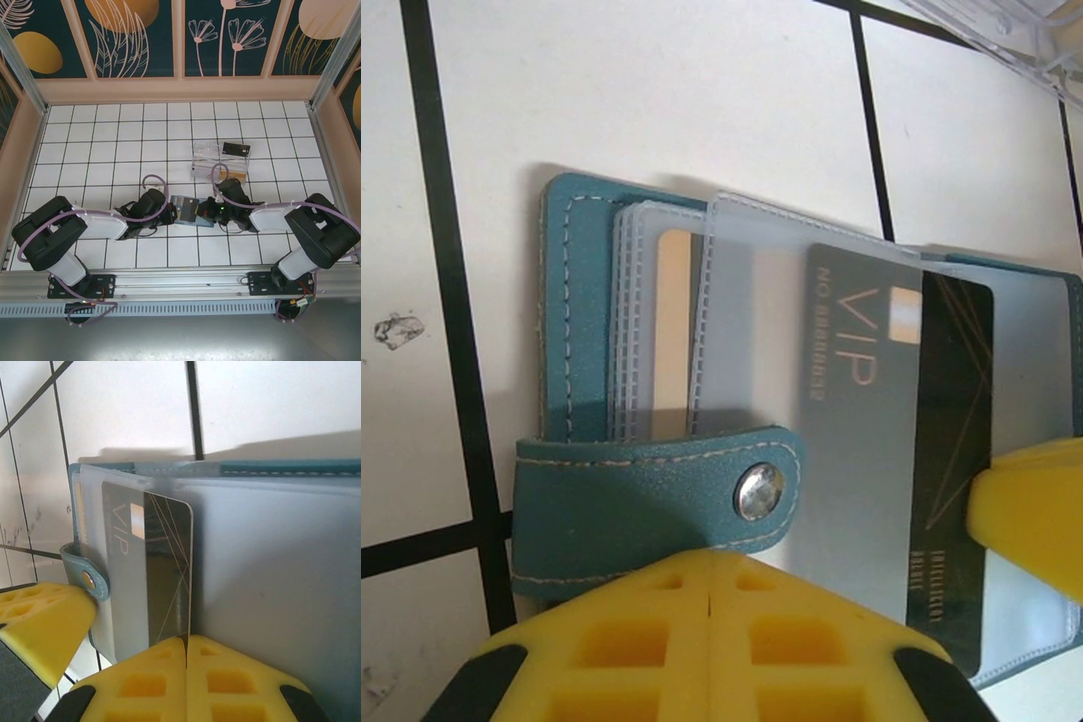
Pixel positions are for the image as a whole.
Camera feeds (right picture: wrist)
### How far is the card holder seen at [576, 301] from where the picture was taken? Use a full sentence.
Along the camera's viewing axis, the card holder seen at [576, 301] is 3.5 in out.

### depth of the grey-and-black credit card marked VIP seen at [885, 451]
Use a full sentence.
The camera's distance to the grey-and-black credit card marked VIP seen at [885, 451] comes out to 4.6 in.

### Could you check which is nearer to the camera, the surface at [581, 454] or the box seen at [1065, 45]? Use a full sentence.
In this photo, of the surface at [581, 454] and the box seen at [1065, 45], the one closer to the camera is the surface at [581, 454].

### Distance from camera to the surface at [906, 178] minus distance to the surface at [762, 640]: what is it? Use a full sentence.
The range offset of the surface at [906, 178] beyond the surface at [762, 640] is 3.1 in.

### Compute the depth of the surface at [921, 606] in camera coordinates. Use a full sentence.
The range from the camera to the surface at [921, 606] is 4.8 in.

